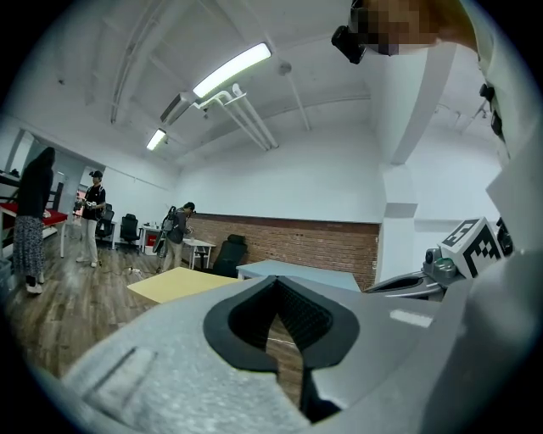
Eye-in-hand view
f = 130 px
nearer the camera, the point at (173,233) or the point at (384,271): point at (384,271)
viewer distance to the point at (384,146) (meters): 1.20
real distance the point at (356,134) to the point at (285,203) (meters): 1.59
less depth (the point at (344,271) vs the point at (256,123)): point at (344,271)
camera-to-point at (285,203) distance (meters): 1.92
